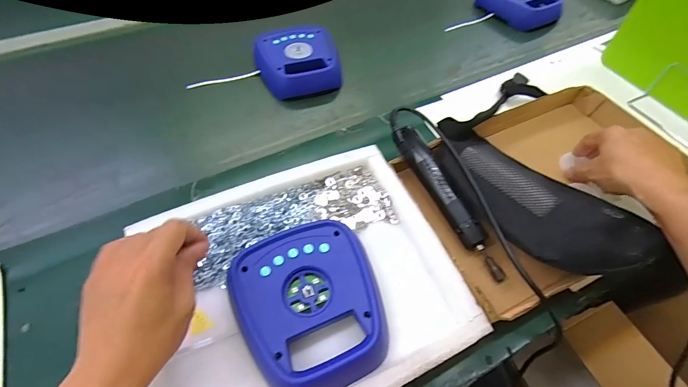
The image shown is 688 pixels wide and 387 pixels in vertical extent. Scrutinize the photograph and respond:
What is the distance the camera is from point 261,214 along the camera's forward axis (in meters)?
0.437

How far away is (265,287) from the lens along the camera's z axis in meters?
0.361

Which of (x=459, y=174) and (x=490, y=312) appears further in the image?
(x=459, y=174)

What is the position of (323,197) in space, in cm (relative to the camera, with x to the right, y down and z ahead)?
(-2.9, 0.5, 46.3)

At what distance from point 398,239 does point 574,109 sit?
0.438 m

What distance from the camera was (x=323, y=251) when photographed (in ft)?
1.266

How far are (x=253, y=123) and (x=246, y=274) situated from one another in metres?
0.316

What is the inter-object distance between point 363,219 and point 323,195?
66 millimetres

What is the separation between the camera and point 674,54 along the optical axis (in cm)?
61.3

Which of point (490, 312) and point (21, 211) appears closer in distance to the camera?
point (490, 312)

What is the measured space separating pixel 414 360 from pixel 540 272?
0.207 metres

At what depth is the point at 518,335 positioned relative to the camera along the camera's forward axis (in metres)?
0.388

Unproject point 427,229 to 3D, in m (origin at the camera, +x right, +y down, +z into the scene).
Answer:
(0.107, 0.047, 0.423)

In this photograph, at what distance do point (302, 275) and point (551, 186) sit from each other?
0.363 metres

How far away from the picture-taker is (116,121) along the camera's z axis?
636 millimetres

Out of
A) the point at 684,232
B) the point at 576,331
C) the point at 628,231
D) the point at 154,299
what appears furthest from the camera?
the point at 576,331

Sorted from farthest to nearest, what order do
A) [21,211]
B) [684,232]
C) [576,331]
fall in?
[576,331] → [21,211] → [684,232]

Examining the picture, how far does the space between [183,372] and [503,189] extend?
443mm

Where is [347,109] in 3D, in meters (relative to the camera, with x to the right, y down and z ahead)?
(0.006, -0.154, 0.605)

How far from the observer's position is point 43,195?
49.1 cm

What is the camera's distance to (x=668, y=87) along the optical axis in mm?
592

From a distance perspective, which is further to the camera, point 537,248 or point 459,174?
point 459,174

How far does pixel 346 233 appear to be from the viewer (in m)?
0.398
